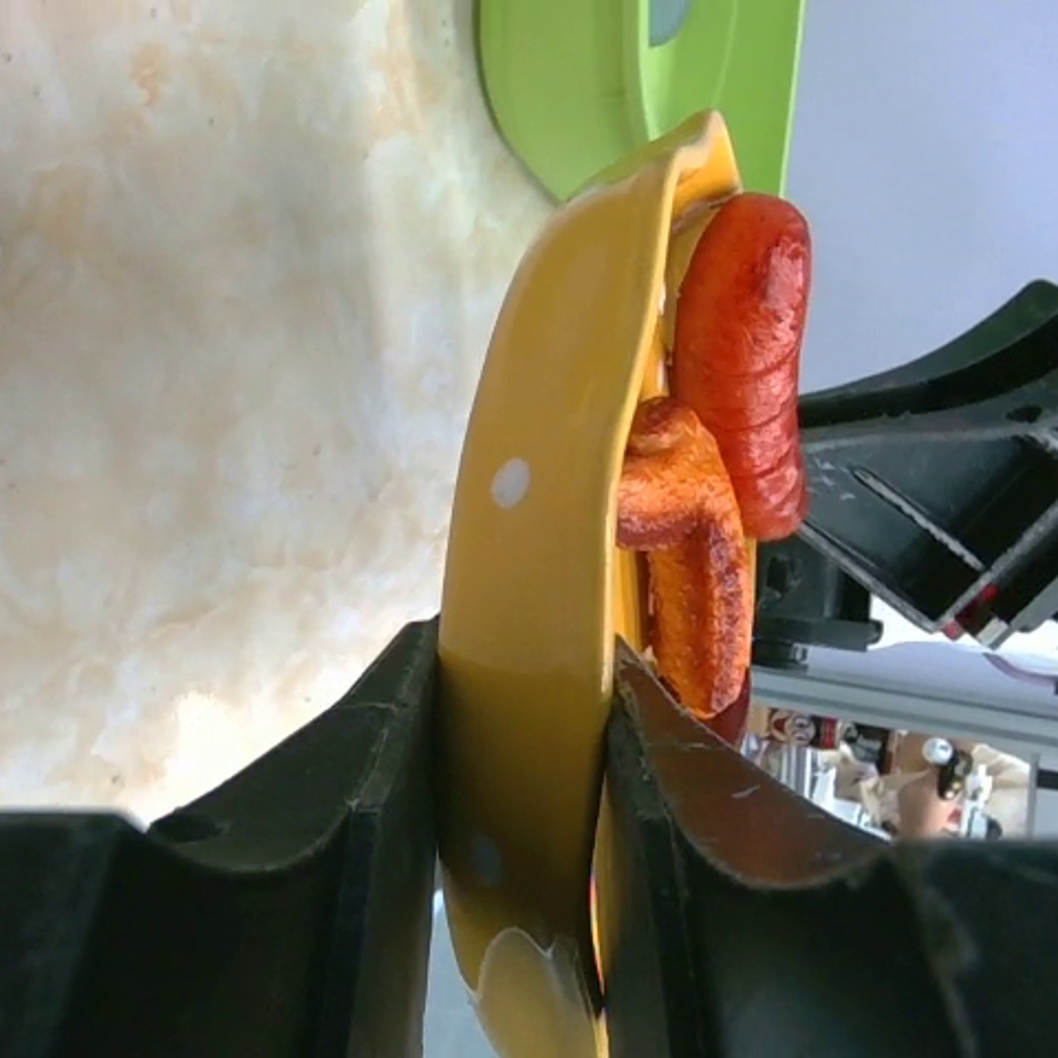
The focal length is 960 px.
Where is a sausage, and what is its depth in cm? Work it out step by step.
Position in the image: (739, 318)
Edge pixels: (737, 498), (743, 194)
Span in pixels = √((743 − 737)² + (498 − 194)²) = 304 px
True span ≈ 4.9 cm
Depth = focal length × true span / span in pixels = 960 × 4.9 / 304 = 15.5 cm
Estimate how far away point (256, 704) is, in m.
0.307
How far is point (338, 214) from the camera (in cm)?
31.8
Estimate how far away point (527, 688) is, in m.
0.113
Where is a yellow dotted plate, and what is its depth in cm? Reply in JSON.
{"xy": [545, 596], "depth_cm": 11.3}
